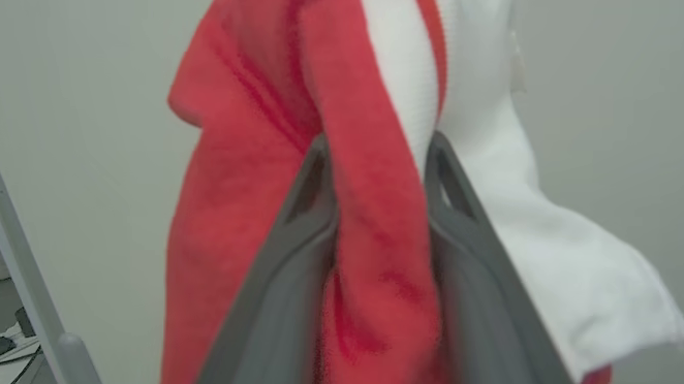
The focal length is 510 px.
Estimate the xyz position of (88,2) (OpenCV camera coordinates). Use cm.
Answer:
(-27.2, -20.3, 54.3)

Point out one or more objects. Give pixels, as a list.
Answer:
- red garment (251, 63)

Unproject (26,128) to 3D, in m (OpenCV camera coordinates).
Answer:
(-0.381, -0.078, 0.642)

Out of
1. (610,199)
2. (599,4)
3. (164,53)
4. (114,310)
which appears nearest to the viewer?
(599,4)

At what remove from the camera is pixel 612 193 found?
19.87 inches

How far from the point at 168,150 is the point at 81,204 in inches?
6.28

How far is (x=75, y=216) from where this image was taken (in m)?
0.690

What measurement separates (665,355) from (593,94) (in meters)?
0.331

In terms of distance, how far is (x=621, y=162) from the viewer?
48.7cm

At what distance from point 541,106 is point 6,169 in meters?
0.655

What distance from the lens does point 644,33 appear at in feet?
1.393

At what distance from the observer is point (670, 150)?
1.541ft

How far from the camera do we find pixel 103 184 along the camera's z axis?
2.149 ft

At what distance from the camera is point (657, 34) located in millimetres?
422

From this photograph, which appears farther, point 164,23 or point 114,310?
point 114,310

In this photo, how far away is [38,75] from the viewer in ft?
1.974

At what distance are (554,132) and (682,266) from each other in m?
0.210

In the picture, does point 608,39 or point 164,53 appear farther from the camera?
point 164,53
